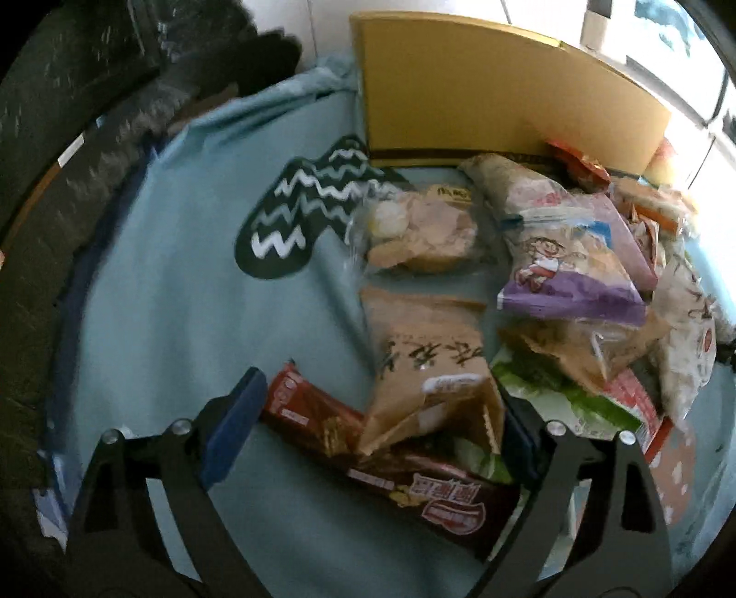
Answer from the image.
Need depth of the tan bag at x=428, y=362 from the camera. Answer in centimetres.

The camera is 8.6cm from the tan bag at x=428, y=362.

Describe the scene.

Many small packaged snacks are piled on a blue-green cloth, mostly toward the right, with a yellow box behind them. Two dark gripper fingers reach in from the bottom, on either side of a brown packet and a long dark red wrapper. A dark object fills the left side, and a bright area is at the upper right.

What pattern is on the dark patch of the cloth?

Zigzag lines

